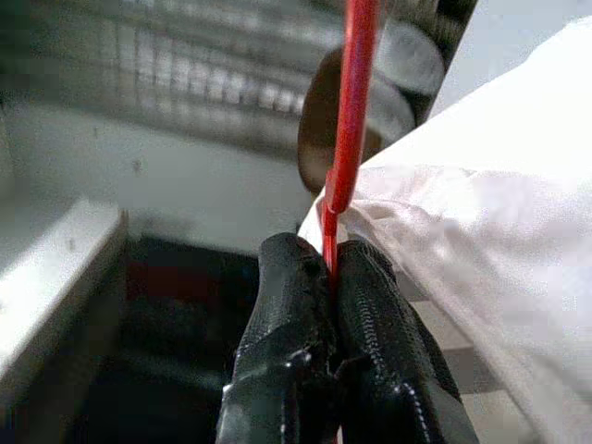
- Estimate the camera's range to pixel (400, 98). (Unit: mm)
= 1061
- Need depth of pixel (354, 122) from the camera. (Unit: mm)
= 63
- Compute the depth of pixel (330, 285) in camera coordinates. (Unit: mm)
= 74
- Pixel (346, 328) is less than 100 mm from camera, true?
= yes
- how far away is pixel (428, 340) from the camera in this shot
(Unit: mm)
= 63
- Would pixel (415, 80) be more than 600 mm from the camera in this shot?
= yes
